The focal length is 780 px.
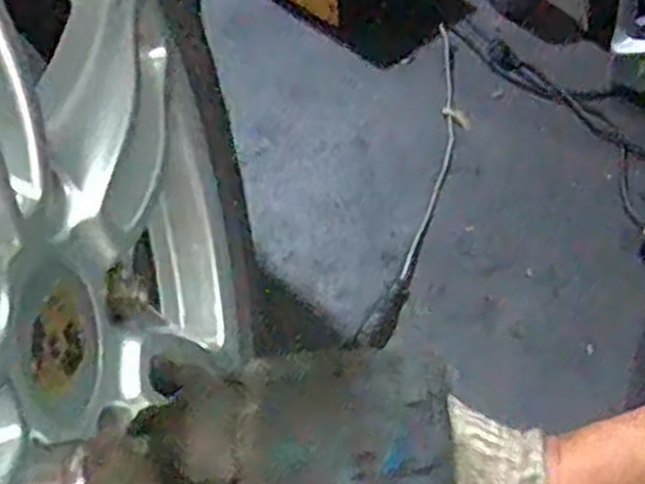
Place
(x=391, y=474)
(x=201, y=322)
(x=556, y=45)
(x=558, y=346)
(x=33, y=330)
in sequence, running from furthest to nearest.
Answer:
(x=556, y=45) → (x=558, y=346) → (x=201, y=322) → (x=33, y=330) → (x=391, y=474)

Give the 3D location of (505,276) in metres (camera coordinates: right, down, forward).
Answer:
(0.227, 0.042, 0.942)

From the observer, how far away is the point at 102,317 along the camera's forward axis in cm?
42.8

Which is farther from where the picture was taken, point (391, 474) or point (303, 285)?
point (303, 285)

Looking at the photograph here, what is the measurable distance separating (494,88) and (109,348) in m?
0.882

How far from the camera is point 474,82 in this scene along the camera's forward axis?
3.896 ft

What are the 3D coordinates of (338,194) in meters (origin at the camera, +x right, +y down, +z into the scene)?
(0.023, -0.064, 1.041)

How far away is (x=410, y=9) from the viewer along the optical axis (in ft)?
4.349

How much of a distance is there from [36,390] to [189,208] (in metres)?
0.265

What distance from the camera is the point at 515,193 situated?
102.4 centimetres

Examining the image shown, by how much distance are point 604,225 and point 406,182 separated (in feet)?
0.889

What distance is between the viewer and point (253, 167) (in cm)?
113.3

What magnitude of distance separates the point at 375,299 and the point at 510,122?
356 millimetres

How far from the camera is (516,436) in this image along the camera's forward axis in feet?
1.175

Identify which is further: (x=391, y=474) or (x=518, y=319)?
(x=518, y=319)

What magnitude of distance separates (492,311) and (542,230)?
5.41 inches

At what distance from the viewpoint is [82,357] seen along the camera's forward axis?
1.324 ft

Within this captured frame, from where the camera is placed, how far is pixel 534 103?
1.134m

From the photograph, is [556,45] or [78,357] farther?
[556,45]

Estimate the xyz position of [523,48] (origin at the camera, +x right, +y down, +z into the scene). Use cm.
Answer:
(33.6, -32.8, 127.1)

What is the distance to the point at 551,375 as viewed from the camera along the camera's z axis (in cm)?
85.4

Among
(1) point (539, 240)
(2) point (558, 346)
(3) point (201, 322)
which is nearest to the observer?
(3) point (201, 322)

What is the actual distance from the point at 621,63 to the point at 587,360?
1.727 feet
